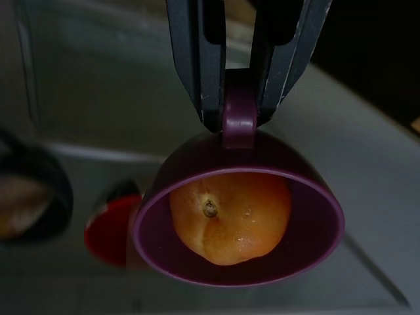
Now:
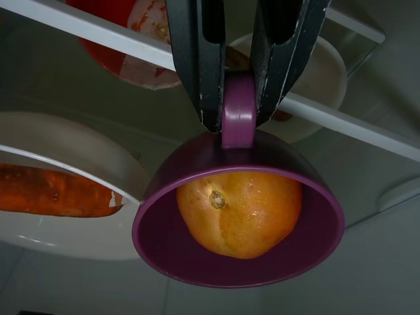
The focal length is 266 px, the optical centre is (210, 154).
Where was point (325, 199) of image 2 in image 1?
on the gripper
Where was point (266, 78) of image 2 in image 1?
on the gripper
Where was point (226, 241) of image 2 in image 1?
moved
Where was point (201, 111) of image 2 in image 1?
on the gripper
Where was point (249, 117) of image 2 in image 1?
moved
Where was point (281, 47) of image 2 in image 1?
on the gripper
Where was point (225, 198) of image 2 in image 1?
moved
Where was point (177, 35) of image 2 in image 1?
on the gripper
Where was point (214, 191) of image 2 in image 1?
moved
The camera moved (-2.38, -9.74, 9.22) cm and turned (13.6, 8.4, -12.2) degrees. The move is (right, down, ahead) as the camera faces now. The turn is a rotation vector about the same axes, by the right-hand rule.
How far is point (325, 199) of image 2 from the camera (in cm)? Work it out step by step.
In image 1: it moves with the camera, so can't triangulate
Depth by eye ~ 11.8 cm
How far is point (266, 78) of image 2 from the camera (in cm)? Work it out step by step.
In image 1: it moves with the camera, so can't triangulate
Depth by eye ~ 7.3 cm
